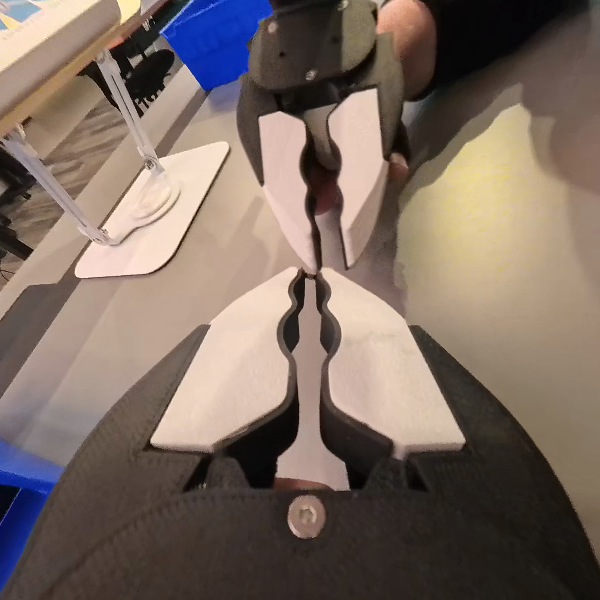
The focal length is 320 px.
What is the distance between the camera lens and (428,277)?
0.208 meters

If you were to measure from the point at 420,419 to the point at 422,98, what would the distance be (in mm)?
329

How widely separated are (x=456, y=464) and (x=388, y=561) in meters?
0.023

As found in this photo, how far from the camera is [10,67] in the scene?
24.2cm

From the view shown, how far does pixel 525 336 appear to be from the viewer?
16.6cm

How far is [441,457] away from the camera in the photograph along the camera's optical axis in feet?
0.199

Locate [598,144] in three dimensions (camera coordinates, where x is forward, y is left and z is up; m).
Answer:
(0.209, -0.206, 0.107)

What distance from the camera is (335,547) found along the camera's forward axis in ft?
0.150

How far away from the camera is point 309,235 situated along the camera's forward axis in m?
0.164

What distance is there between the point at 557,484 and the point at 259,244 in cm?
27.0

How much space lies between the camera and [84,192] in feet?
1.854

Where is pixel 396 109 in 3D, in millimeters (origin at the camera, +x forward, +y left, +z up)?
(158, -50, 97)

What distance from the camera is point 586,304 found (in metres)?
0.162

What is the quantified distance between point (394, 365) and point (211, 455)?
47 millimetres

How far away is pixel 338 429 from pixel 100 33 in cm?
42.6

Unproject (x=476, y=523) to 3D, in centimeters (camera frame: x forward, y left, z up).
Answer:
(4.8, -2.7, -3.4)

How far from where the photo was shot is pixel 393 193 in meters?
0.263
